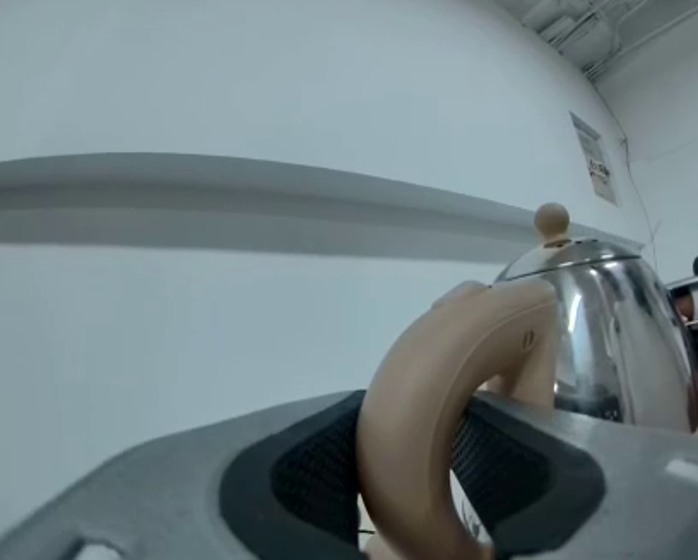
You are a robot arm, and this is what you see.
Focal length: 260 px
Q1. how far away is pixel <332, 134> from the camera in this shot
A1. Pixel <332, 134> sits about 536 millimeters away.

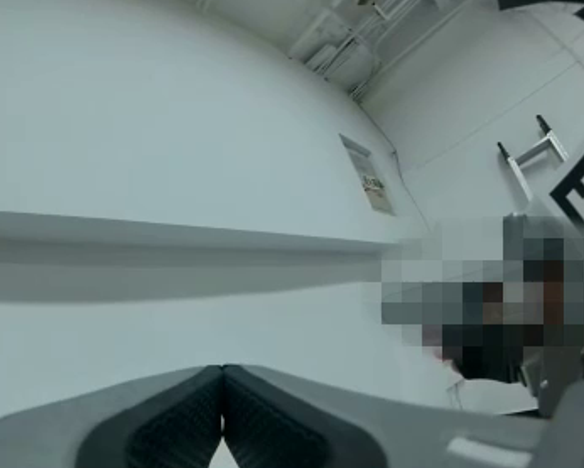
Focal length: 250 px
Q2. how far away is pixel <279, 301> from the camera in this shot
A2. Pixel <279, 301> sits about 890 millimeters away.

